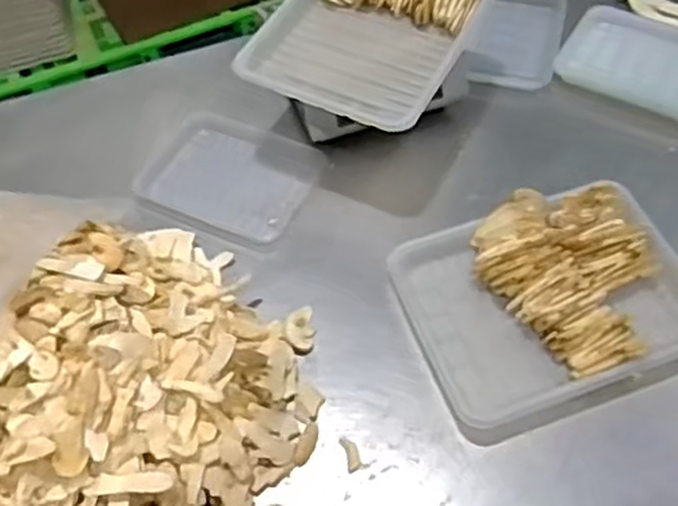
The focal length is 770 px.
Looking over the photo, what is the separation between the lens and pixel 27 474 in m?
0.577

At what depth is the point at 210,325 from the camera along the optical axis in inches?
27.10

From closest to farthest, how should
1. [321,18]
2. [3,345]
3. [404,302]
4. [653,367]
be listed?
1. [3,345]
2. [653,367]
3. [404,302]
4. [321,18]

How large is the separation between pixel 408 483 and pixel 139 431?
0.741 feet

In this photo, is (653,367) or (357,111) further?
(357,111)

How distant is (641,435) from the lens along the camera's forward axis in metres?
0.655

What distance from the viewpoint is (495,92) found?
94.6 centimetres

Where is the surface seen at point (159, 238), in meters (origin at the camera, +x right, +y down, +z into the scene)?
(-0.184, -0.015, 0.800)

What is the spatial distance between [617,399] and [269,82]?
0.461 metres

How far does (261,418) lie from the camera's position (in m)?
0.680

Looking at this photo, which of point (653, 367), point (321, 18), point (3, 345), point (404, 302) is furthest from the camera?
point (321, 18)

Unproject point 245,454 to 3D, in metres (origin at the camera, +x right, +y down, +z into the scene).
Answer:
(-0.078, 0.168, 0.646)

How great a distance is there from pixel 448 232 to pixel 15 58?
5.428 feet

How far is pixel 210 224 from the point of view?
2.708 feet

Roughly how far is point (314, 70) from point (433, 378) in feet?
1.121

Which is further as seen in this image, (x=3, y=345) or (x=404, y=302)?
(x=404, y=302)

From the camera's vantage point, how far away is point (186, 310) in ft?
2.276

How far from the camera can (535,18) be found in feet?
3.258

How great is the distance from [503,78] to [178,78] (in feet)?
1.318

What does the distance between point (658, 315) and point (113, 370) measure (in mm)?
490

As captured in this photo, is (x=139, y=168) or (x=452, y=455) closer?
(x=452, y=455)

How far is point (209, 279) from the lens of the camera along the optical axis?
0.772 meters

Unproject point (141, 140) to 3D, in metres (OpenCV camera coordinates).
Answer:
(-0.229, -0.130, 0.902)
